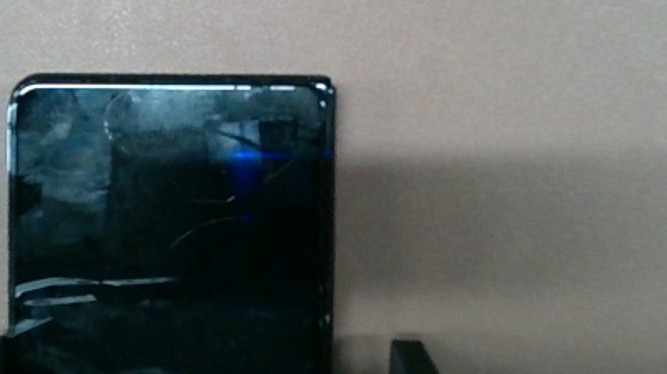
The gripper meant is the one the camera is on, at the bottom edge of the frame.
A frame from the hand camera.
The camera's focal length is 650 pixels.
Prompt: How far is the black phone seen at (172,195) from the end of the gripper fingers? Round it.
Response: approx. 5 cm

